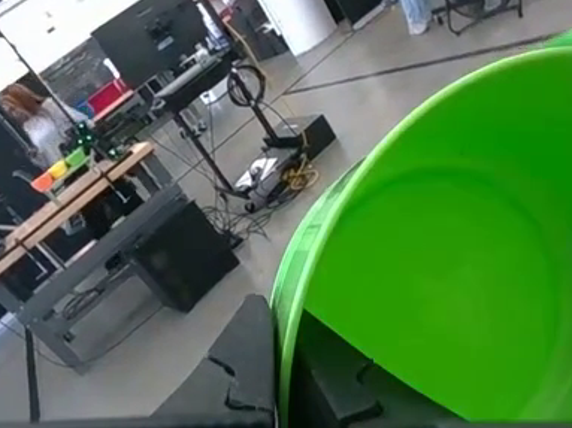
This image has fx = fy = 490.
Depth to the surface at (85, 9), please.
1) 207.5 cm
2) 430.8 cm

2

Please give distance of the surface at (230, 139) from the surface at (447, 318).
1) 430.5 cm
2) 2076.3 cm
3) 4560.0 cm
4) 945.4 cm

1

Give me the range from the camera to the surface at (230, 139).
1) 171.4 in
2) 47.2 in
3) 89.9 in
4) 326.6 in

1

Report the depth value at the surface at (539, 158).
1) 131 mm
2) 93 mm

1

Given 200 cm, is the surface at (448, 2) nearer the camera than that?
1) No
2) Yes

1

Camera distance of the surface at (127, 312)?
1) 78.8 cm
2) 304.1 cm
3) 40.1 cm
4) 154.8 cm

2

